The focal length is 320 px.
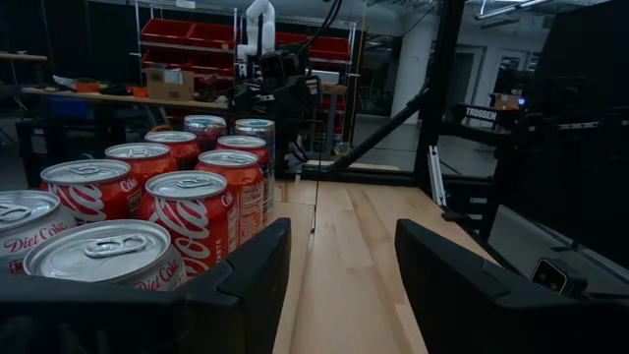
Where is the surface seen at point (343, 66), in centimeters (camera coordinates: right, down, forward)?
(35.3, -149.3, 417.2)

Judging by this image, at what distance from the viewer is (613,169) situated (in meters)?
0.57

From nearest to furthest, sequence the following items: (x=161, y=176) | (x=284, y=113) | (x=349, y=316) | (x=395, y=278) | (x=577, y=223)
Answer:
(x=161, y=176), (x=349, y=316), (x=395, y=278), (x=284, y=113), (x=577, y=223)

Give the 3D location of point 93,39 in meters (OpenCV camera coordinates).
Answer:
(-2.904, -1.827, 4.097)

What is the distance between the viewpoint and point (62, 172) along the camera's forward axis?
228 mm

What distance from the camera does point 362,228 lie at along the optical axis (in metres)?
0.57

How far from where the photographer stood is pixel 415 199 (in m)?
0.74

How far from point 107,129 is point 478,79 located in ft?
15.86

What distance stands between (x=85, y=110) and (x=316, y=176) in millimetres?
3063

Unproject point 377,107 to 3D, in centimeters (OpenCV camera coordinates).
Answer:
(97.8, -115.5, 507.6)

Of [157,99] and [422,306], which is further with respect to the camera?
[157,99]

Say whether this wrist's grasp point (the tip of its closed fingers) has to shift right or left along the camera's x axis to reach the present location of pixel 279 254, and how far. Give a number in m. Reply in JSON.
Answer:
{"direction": "left", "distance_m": 0.020}

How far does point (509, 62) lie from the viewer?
15.715 feet

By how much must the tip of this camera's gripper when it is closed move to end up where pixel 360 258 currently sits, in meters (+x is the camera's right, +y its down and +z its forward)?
(0.055, 0.097, 0.364)

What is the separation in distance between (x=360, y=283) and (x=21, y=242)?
1.134 feet

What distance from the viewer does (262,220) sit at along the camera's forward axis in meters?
0.35

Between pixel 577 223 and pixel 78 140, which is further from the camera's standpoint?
pixel 78 140

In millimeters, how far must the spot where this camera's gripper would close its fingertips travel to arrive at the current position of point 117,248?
113

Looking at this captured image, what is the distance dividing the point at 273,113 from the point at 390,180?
380 millimetres

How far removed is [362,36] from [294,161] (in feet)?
14.08

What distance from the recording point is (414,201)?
0.73 meters

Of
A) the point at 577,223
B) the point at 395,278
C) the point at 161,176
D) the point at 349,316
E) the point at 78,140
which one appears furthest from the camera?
the point at 78,140

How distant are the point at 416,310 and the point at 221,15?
506.1 cm

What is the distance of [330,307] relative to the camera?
0.37 m

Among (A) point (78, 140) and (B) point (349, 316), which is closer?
(B) point (349, 316)

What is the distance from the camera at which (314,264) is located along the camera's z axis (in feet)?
1.47

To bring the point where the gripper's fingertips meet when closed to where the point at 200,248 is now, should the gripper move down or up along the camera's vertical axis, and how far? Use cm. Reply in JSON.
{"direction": "down", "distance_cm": 2.7}
